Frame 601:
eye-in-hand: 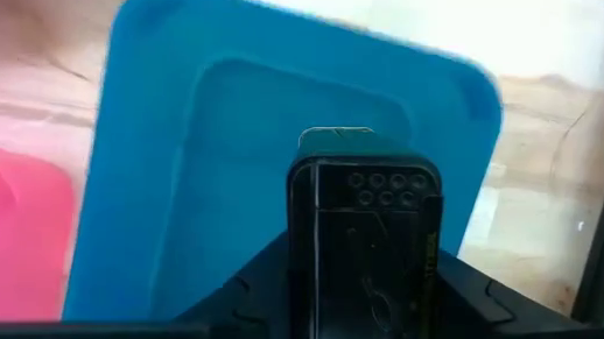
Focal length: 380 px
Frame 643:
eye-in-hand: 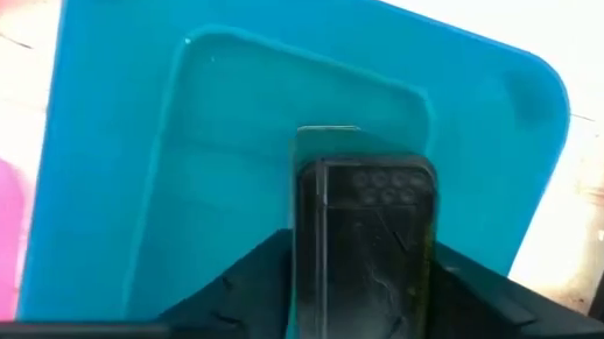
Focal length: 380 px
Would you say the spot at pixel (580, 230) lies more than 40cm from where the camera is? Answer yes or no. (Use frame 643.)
No.

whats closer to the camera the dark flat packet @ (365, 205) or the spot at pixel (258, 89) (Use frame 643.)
The dark flat packet @ (365, 205).

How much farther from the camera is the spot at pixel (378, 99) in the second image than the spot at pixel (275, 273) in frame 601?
8.8cm.

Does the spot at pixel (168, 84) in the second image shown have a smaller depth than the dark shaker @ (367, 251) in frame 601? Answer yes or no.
No.

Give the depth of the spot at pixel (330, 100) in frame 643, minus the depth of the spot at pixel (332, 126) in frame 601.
-3.0cm.

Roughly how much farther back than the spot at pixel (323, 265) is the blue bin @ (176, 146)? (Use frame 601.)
11.8cm.

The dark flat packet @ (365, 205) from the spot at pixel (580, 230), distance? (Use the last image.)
16.1cm.

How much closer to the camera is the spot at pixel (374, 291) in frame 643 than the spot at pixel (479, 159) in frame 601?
4.3cm.

